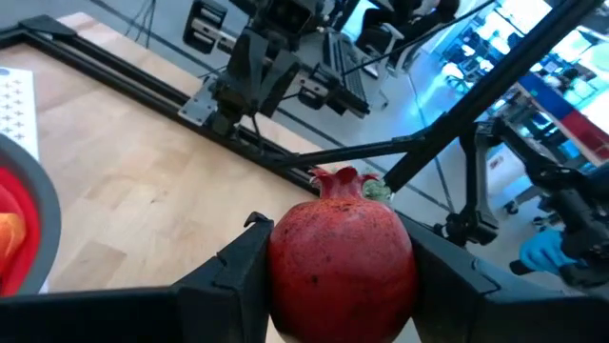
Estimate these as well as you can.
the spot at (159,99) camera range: 59.7 cm
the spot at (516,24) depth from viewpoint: 425.7 cm
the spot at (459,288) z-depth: 6.5 cm
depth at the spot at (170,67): 70.4 cm
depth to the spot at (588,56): 398.2 cm
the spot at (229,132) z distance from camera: 62.9 cm
